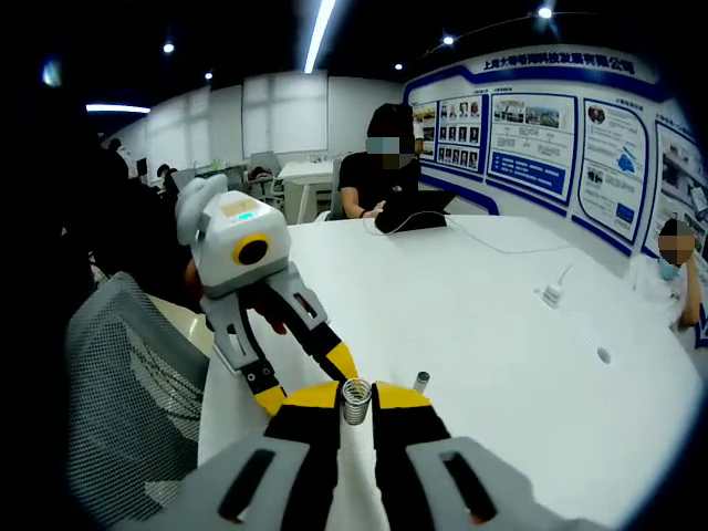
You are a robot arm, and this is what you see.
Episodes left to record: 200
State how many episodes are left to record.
There are 200 episodes left to record.
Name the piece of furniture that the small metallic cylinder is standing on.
The white table.
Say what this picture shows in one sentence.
It shows a wide-angle view of an office where a yellow-tipped gripper holds a metal coil at a white table, with another gripper and several people nearby.
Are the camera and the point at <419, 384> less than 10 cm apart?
no
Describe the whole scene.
A gripper with yellow-tipped fingers holds a metal coil over a white table in an office, with a second similar gripper to its left. People are seated around the room, including one in a black top at the far side of the table. Posters and panels with Chinese text cover the curved wall on the right.
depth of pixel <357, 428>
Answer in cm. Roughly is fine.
about 19 cm
